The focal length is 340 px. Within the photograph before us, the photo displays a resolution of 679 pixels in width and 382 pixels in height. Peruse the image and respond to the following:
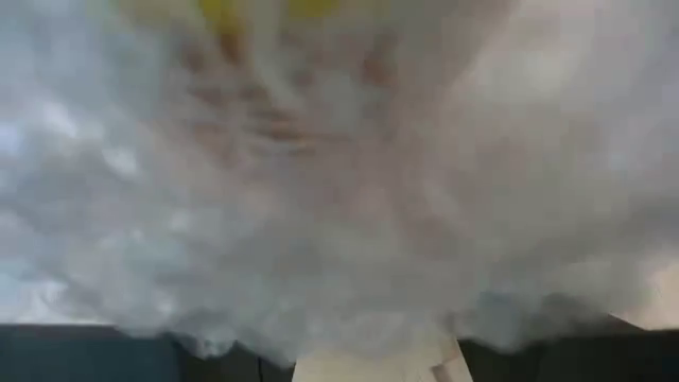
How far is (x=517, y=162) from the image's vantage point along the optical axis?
10.3cm

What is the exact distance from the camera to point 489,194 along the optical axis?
0.332 ft

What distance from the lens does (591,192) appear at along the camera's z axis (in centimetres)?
10.1

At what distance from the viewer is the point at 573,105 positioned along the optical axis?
103mm

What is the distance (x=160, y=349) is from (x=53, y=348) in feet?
0.035

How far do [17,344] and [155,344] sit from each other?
1.4cm

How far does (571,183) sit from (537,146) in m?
0.014

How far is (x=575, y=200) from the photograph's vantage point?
100 mm

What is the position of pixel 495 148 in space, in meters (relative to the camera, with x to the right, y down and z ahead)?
(0.047, -0.013, 0.104)

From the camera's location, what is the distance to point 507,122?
0.104m

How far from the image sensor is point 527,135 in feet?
0.340

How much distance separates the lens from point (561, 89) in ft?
0.340

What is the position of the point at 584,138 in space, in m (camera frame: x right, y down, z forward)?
(0.074, -0.016, 0.103)

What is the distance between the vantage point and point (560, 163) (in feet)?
0.335

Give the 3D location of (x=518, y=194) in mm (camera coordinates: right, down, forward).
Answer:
(52, 1, 101)
